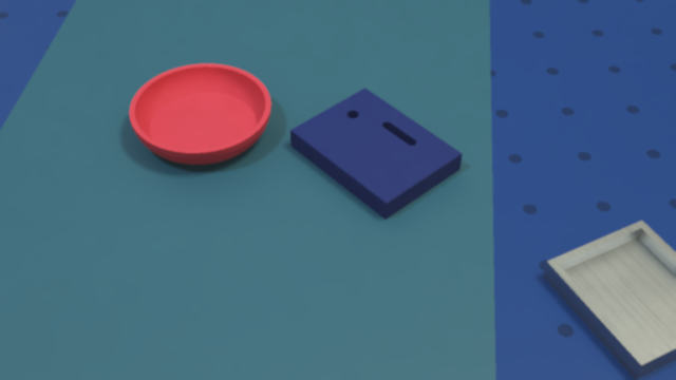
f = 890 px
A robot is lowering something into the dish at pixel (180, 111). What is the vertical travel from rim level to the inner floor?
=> 0.6 in
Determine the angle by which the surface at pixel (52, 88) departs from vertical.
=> 90 deg
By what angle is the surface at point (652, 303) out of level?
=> 0 deg
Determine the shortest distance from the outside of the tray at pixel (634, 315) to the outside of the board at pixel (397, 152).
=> 3.4 in
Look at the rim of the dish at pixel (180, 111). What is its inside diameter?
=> 3.1 in
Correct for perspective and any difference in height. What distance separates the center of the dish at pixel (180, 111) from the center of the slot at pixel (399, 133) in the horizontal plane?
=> 4.8 in
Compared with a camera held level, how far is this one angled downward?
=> 45 deg
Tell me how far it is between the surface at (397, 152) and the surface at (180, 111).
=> 5.7 in
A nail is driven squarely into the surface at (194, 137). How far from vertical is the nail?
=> 0 deg
